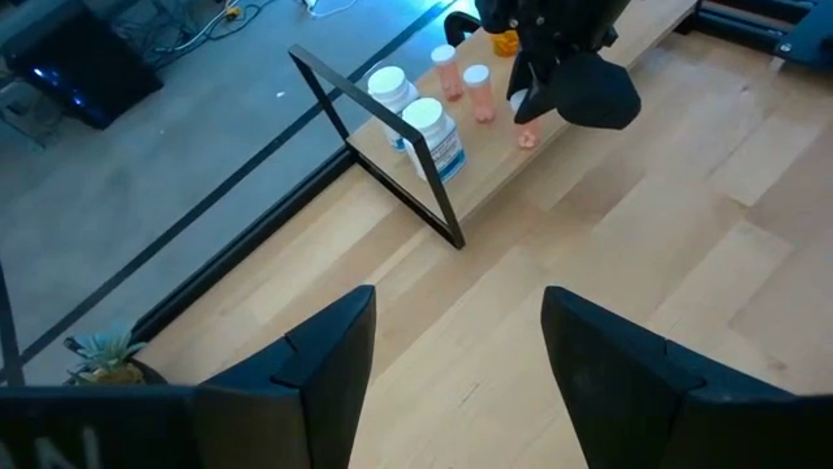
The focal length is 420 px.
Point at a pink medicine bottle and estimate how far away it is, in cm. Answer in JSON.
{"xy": [444, 54], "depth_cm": 46.1}
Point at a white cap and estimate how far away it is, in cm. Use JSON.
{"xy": [475, 76], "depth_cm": 43.0}
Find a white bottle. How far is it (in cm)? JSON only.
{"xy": [423, 115], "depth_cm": 39.3}
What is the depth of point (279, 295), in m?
0.496
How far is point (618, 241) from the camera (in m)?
0.418
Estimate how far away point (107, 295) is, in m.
1.782
